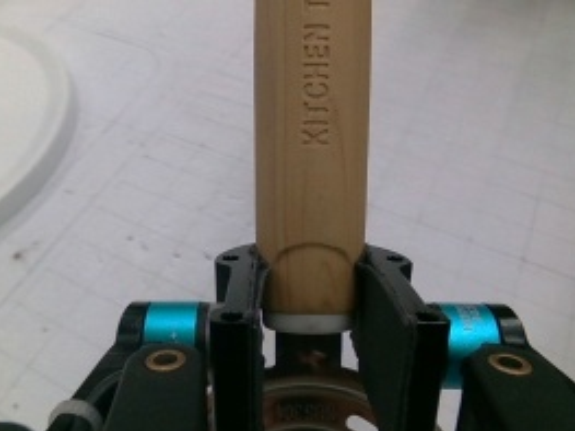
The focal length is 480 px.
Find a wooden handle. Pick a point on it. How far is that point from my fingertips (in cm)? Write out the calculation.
Where the fingertips would meet: at (306, 289), depth ≈ 11.2 cm
Wooden handle: at (311, 31), depth ≈ 9.1 cm
Forward = object depth - fingertip depth = 9.1 - 11.2 = -2.1 cm
Right of the fingertips ≈ -0.1 cm
Down from the fingertips ≈ -5.1 cm
Distance = √(forward² + right² + down²) = √((-2.1)² + (-0.1)² + (-5.1)²) = 5.5 cm
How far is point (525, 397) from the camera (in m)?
0.062
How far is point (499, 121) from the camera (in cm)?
25.7
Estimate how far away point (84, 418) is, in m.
0.063
